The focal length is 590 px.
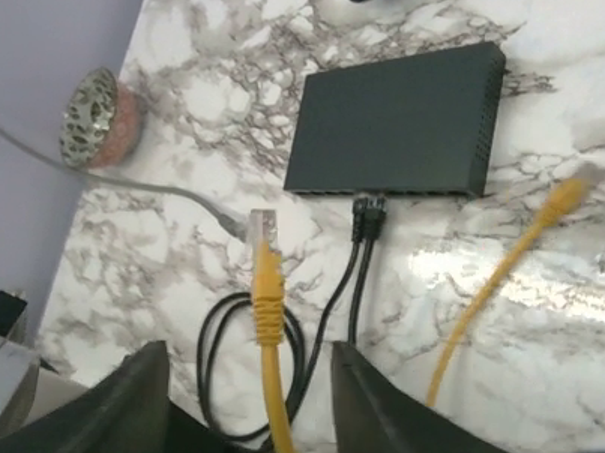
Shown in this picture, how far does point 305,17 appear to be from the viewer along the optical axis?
1.820 feet

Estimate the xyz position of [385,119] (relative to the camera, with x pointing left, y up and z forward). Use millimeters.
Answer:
(-58, 76, 432)

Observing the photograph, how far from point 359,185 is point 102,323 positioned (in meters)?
0.367

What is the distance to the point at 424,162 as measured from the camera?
1.321ft

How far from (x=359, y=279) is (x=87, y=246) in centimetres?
41.1

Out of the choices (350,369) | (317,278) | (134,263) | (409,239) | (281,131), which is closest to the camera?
(350,369)

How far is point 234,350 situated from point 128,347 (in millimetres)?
159

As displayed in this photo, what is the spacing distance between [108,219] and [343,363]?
2.006ft

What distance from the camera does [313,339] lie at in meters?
0.454

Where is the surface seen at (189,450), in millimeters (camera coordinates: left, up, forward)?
(37, -74, 187)

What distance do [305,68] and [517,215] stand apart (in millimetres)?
246

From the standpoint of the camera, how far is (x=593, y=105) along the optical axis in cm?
36.8

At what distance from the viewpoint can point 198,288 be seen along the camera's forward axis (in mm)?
555

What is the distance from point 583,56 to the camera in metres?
0.380

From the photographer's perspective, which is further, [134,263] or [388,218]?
[134,263]

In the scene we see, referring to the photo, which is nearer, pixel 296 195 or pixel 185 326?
pixel 296 195

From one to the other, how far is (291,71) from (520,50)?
208mm

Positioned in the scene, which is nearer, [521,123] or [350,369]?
[350,369]

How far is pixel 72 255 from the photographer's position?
722mm

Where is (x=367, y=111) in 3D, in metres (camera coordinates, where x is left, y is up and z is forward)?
(-0.047, 0.083, 0.445)

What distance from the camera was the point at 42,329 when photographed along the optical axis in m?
0.727

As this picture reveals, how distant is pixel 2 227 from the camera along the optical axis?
27.94 inches

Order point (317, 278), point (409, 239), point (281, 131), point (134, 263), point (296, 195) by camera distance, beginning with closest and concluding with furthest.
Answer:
point (409, 239)
point (317, 278)
point (296, 195)
point (281, 131)
point (134, 263)
